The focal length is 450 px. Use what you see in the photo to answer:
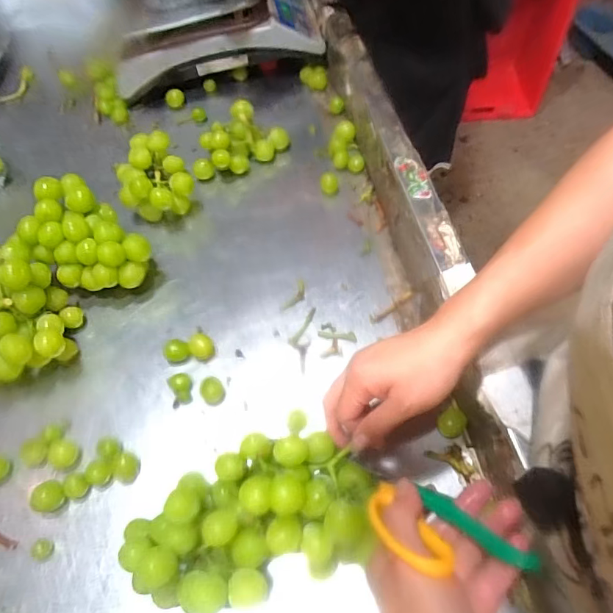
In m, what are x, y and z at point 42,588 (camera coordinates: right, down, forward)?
(-0.220, 0.235, 0.378)

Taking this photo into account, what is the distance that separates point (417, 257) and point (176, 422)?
0.300m

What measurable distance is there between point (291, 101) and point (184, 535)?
623 mm

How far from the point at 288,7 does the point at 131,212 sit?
424 millimetres

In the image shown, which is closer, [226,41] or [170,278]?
[170,278]

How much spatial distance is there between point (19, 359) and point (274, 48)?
1.859 feet

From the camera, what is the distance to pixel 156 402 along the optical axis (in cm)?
48.0

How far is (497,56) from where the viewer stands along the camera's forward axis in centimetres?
165.3

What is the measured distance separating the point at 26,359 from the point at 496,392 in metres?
0.435

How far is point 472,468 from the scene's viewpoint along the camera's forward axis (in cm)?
39.1

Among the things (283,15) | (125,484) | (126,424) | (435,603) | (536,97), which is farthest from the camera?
(536,97)

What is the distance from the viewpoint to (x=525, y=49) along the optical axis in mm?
1638

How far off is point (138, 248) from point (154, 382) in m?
0.146

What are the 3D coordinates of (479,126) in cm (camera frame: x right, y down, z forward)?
(69.2, -72.2, 181.3)

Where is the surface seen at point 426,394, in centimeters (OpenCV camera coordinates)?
(8.7, 6.3, 32.7)

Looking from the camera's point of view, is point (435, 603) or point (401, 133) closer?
point (435, 603)

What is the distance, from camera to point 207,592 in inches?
12.26

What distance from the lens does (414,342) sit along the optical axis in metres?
0.340

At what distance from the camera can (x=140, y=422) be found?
47.1 cm

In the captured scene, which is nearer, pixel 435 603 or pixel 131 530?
pixel 435 603

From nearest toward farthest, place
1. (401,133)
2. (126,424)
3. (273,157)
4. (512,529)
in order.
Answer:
1. (512,529)
2. (126,424)
3. (401,133)
4. (273,157)

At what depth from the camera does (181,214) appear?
0.586 m

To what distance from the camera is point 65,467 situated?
0.426 metres
